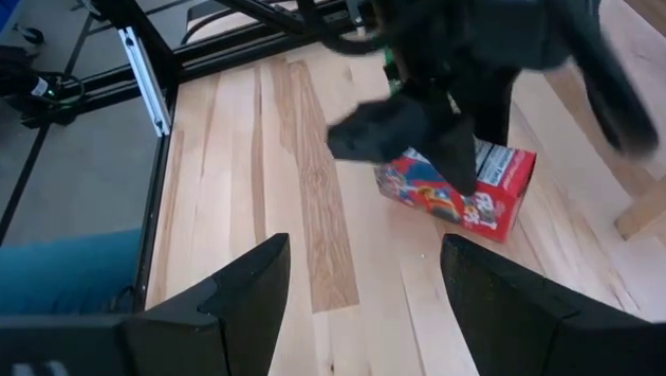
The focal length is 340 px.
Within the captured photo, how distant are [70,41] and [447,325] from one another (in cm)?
348.3

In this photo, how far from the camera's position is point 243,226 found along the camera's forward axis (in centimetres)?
40.4

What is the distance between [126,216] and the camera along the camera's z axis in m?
1.57

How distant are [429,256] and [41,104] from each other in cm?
67.2

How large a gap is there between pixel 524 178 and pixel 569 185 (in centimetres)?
14.1

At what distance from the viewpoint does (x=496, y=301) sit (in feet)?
0.24

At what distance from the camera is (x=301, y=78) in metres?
0.52

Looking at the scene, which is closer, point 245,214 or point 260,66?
point 245,214

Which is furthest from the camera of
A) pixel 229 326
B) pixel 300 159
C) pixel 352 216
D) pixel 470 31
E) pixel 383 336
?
pixel 300 159

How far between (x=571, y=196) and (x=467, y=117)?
8.36 inches

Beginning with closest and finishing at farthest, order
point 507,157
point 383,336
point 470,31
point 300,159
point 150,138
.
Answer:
point 470,31, point 507,157, point 383,336, point 300,159, point 150,138

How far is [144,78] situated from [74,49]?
2.87 metres

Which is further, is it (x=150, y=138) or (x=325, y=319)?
(x=150, y=138)

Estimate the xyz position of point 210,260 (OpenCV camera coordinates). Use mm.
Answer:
(-140, 83, 390)

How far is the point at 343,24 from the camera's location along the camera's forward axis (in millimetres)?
539

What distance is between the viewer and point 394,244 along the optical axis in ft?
1.15

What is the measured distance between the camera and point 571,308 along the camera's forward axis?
0.195 feet

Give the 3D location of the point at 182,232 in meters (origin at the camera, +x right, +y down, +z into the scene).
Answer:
(-0.186, 0.055, 0.418)

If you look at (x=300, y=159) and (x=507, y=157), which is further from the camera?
(x=300, y=159)

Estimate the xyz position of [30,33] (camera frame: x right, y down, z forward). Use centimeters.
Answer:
(-242.1, -123.3, 272.4)

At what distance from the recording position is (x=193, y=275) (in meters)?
0.38

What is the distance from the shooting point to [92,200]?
1681 millimetres

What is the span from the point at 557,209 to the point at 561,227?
0.76 inches
